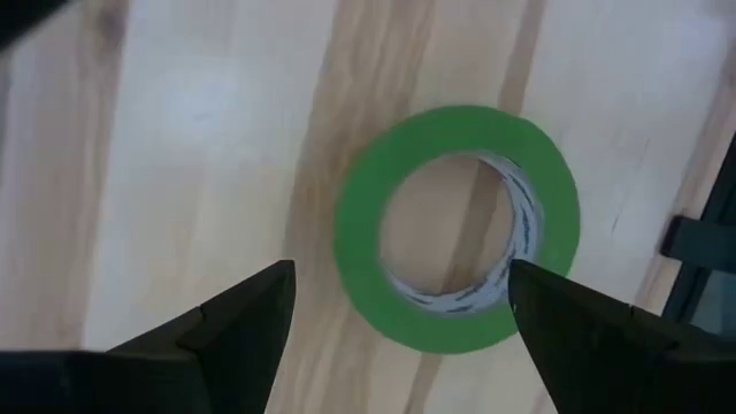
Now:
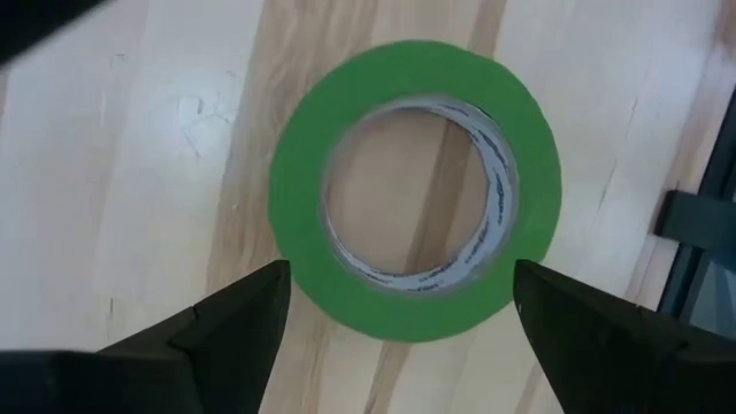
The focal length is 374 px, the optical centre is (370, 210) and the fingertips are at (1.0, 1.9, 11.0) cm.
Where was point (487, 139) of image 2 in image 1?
[515, 179]
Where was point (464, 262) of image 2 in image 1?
[493, 285]
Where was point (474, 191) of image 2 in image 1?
[502, 220]
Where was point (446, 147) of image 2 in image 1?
[479, 185]
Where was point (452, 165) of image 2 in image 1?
[484, 199]
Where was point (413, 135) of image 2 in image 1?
[450, 175]
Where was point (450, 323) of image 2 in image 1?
[480, 338]
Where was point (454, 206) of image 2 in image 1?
[485, 235]
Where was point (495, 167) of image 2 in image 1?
[521, 203]
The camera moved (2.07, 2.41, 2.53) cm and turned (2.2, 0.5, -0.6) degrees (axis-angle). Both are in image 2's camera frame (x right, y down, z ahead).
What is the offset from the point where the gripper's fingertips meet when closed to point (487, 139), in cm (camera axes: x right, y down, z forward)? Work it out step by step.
Match in image 1: (515, 179)
Lens distortion: small
Corrected for the turn = (515, 179) rotated by (-2.2, -0.5, 0.6) degrees = (511, 195)
Parallax in y = 195 − 139 = 56 px
Pixels from centre = 195 − 210 = -15 px
Depth = (focal length × move down − pixels from centre × move ahead) ÷ parallax = (374 × 2.41 − (-15) × 2.53) ÷ 56 = (901.34 − (-37.95)) ÷ 56 = 939.29 ÷ 56 = 16.8 cm
Right of the camera = (x − centre x) × depth ÷ focal length = (487 − 370) × 16.8 ÷ 374 = 5.3 cm
Down from the camera = (y − centre y) × depth ÷ focal length = (139 − 210) × 16.8 ÷ 374 = -3.2 cm
Offset = (right, down, depth) − fingertips = (5.3, -3.2, 16.8) − (1.0, 1.9, 11.0) = (4.3, -5.1, 5.8) cm
Would the fingertips close on that exact spot? no
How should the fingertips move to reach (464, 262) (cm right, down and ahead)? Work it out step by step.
Match in image 1: (493, 285)
Lens distortion: small
Corrected for the turn = (493, 285) rotated by (-2.2, -0.5, 0.6) degrees = (490, 301)
Parallax in y = 301 − 262 = 39 px
Pixels from centre = 301 − 210 = 91 px
Depth = (focal length × move down − pixels from centre × move ahead) ÷ parallax = (374 × 2.41 − 91 × 2.53) ÷ 39 = (901.34 − 230.23) ÷ 39 = 671.11 ÷ 39 = 17.2 cm
Right of the camera = (x − centre x) × depth ÷ focal length = (464 − 370) × 17.2 ÷ 374 = 4.3 cm
Down from the camera = (y − centre y) × depth ÷ focal length = (262 − 210) × 17.2 ÷ 374 = 2.4 cm
Offset = (right, down, depth) − fingertips = (4.3, 2.4, 17.2) − (1.0, 1.9, 11.0) = (3.3, 0.5, 6.2) cm
Would the fingertips close on that exact spot? no
